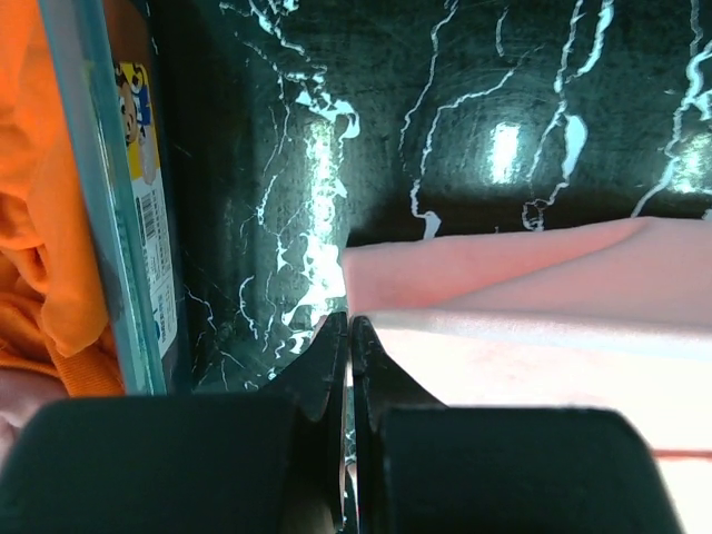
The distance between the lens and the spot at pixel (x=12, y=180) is 154 mm.
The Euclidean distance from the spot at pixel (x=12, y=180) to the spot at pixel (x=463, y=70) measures 178 mm.
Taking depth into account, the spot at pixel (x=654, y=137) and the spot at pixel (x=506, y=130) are 62 mm apart.
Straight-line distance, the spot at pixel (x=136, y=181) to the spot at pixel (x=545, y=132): 170 mm.
